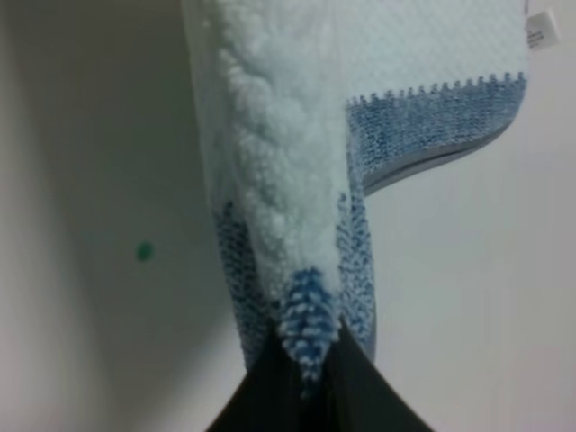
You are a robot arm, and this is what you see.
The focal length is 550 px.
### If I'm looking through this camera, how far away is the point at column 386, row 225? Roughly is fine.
30 cm.

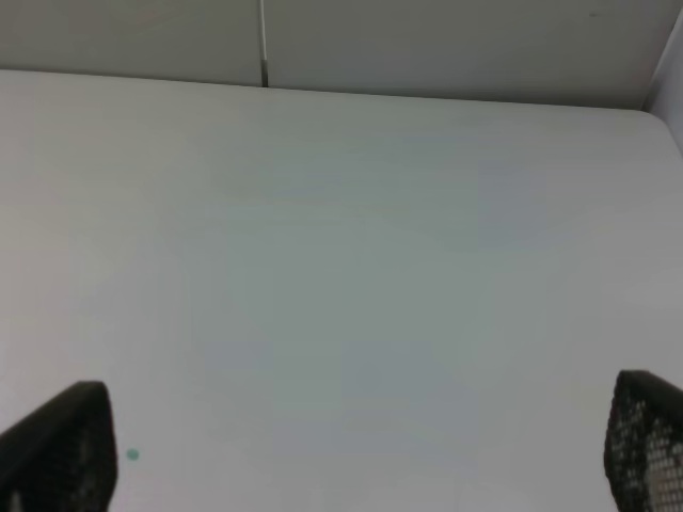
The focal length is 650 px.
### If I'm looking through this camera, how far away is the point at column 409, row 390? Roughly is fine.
43 cm.

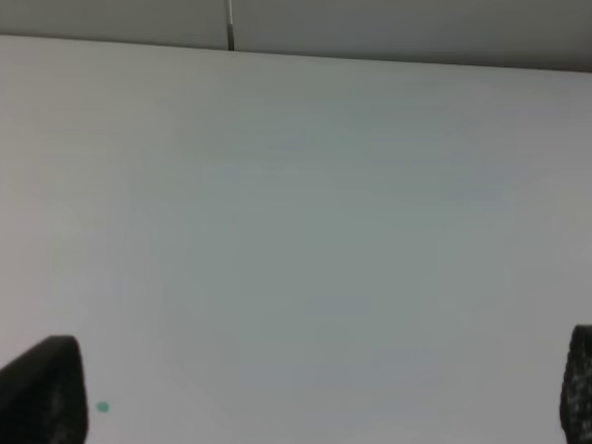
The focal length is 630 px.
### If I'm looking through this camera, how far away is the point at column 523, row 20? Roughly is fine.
67 cm.

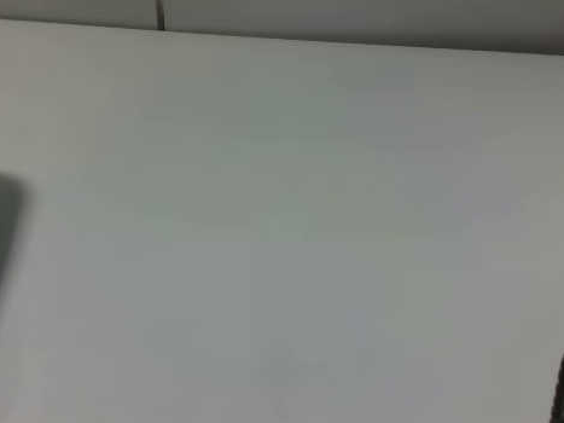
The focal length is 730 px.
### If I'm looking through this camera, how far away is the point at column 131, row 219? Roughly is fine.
50 cm.

